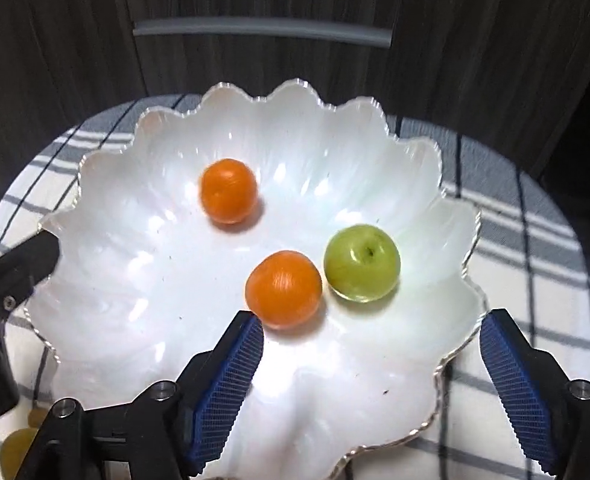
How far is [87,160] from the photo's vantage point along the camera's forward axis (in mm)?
250

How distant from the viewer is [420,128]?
35.5cm

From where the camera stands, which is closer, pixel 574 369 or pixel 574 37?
pixel 574 369

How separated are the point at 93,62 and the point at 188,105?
2.192 feet

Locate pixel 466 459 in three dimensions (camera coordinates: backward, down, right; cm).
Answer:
(-18.3, 13.9, 9.7)

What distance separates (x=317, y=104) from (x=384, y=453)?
256 mm

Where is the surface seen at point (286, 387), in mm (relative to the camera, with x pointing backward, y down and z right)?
(-215, 90, -8)

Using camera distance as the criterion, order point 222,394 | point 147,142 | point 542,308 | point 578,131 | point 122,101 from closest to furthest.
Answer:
1. point 222,394
2. point 542,308
3. point 147,142
4. point 578,131
5. point 122,101

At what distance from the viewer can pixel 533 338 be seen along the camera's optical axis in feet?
0.730

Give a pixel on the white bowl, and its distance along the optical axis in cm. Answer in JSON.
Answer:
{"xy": [414, 404], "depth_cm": 15.8}

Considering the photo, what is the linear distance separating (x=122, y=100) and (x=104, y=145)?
658mm

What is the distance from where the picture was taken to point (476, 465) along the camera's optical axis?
0.589ft

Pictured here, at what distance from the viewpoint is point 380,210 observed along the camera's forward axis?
26.5 centimetres

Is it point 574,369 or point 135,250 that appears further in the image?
point 135,250

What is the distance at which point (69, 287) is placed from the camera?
0.721 ft

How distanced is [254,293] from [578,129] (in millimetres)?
713

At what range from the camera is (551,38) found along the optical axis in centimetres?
49.7

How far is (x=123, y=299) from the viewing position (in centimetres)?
24.9
